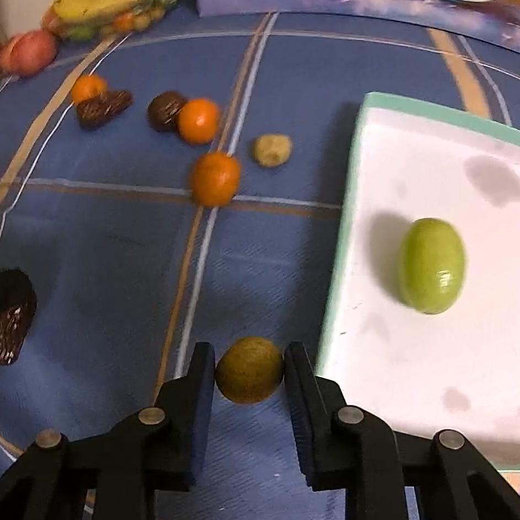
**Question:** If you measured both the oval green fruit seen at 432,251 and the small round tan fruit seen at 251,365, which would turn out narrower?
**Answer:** small round tan fruit

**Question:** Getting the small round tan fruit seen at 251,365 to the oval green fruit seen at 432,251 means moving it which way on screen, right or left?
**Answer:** right

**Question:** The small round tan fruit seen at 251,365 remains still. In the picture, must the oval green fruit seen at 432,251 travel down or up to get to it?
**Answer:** down

